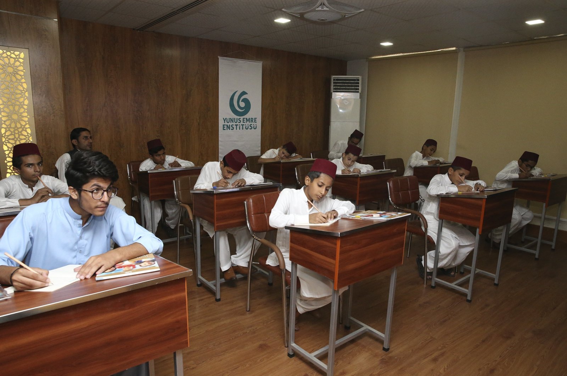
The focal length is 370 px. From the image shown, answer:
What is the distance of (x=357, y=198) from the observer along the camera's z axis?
459cm

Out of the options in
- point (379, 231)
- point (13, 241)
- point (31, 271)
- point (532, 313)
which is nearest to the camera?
point (31, 271)

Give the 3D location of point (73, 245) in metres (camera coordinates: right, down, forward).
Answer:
(-0.96, 0.26, 1.69)

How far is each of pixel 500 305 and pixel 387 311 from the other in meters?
1.44

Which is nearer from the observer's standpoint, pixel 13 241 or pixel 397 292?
pixel 13 241

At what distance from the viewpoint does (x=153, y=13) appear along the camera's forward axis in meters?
4.55

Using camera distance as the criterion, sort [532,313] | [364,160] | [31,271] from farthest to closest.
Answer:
[364,160]
[532,313]
[31,271]

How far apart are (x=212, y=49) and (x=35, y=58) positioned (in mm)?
2741

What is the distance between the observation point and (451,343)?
2.71m

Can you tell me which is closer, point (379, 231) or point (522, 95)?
point (379, 231)

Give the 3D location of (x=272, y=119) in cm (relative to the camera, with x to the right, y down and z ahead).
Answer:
(-22, -132, 716)

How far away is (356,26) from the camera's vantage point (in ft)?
16.3

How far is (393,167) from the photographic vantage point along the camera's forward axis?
621 centimetres

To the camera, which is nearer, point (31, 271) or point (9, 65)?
point (31, 271)

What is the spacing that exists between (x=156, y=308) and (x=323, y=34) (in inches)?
201

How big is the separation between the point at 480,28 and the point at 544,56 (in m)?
1.31

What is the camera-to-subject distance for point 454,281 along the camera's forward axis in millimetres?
3791

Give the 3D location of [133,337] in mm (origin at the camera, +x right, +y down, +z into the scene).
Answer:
(-565, 563, 1395)

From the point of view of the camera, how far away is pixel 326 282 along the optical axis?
8.00 feet

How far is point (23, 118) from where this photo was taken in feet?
13.4

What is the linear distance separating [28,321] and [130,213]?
188 inches

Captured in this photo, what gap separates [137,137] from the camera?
559 centimetres

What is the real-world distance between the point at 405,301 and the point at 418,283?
476 mm
